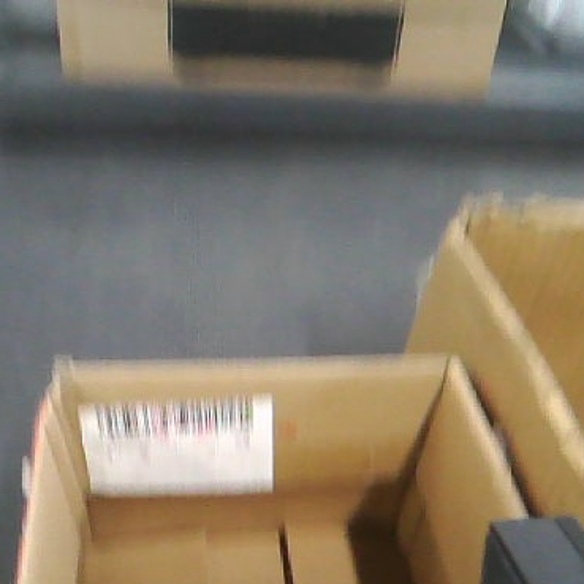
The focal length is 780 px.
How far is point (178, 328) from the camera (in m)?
0.642
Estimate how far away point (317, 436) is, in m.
0.392
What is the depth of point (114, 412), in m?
0.368
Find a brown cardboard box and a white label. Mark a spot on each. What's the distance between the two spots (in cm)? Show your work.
Brown cardboard box: pixel (437, 51), depth ≈ 79.4 cm
White label: pixel (163, 447), depth ≈ 38.4 cm
Difference across the image ≈ 42.2 cm
Depth difference = 79.4 − 38.4 = 41.0 cm
Distance = √(difference across the image² + depth difference²) = √(42.2² + 41.0²) = 58.8 cm
